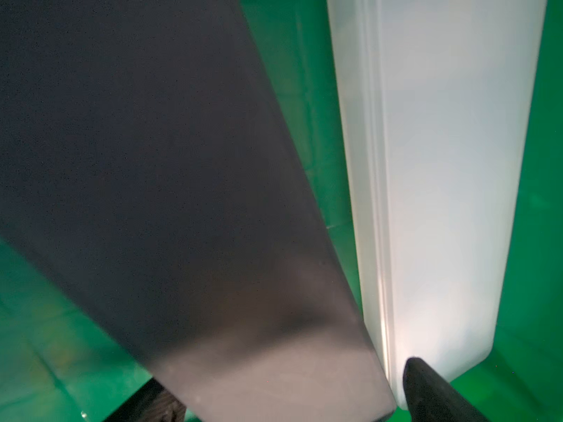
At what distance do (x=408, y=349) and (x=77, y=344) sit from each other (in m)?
0.143

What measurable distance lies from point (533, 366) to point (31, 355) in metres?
0.218

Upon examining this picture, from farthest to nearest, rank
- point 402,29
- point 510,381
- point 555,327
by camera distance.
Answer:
point 510,381 → point 555,327 → point 402,29

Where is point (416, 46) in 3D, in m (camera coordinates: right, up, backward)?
(0.045, 0.051, -0.077)

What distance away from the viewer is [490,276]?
116 mm

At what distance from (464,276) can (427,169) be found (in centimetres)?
6.1

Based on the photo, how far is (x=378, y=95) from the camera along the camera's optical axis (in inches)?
3.11

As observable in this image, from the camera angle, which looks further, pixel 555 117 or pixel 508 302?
pixel 508 302

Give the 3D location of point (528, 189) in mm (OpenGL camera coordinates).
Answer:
(110, 9, -97)

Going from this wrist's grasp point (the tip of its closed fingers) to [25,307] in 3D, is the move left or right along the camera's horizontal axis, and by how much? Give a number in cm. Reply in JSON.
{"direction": "left", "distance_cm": 8.9}

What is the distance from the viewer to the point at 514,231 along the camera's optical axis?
10.6 centimetres

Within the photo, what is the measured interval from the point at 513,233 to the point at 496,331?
0.060m

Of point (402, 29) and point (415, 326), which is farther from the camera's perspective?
point (415, 326)

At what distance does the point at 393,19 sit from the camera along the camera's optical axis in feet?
0.241

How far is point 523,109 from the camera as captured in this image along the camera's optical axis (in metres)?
0.093

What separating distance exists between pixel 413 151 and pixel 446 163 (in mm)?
18

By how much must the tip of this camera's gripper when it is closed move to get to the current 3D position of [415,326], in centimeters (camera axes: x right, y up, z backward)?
(6.0, 0.0, -2.0)

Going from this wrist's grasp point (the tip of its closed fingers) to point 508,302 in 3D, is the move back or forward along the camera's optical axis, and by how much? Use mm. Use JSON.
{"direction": "forward", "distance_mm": 23}

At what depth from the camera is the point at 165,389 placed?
76 millimetres

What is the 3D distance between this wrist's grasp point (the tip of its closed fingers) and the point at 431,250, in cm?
7.3

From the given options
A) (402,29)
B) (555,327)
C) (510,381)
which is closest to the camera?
(402,29)

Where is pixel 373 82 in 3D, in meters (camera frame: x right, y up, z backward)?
(0.031, 0.040, -0.078)

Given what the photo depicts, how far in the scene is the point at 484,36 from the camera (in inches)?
3.18

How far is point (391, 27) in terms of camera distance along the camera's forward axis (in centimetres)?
7.4

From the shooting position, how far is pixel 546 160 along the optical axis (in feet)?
0.290
